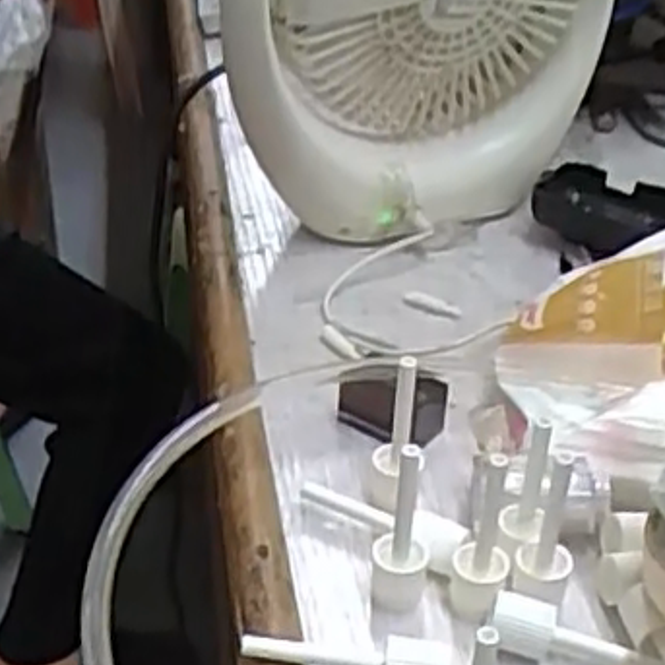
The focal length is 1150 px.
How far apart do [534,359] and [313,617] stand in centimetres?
14.8

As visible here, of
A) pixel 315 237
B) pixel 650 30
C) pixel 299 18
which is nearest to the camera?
pixel 299 18

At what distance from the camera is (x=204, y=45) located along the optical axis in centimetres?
80.6

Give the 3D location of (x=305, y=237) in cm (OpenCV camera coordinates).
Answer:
(-1.4, -5.0, 61.2)

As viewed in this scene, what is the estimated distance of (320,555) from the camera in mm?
411

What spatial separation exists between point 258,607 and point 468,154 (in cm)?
30.7

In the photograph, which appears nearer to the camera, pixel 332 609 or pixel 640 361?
pixel 332 609

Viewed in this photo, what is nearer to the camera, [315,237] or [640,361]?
[640,361]

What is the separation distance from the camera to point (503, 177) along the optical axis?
0.610 metres

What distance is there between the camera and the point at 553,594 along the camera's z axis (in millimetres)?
371

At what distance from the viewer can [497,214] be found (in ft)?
2.024

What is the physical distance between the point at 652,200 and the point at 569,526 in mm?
262

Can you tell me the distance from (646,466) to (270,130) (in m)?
0.249

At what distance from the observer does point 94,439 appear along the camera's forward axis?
108.7 cm

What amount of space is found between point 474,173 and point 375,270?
79 millimetres

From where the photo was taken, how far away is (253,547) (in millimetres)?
398

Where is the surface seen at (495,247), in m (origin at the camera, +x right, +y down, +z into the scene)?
(0.086, -0.044, 0.602)

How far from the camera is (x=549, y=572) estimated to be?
37.3cm

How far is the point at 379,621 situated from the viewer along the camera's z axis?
0.385m

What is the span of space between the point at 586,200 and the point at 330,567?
0.935ft

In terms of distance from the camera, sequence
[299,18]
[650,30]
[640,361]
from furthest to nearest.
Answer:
[650,30] > [299,18] > [640,361]

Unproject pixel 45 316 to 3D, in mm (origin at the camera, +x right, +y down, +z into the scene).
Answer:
(-257, -13, 1044)

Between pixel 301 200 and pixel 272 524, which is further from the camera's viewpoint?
pixel 301 200
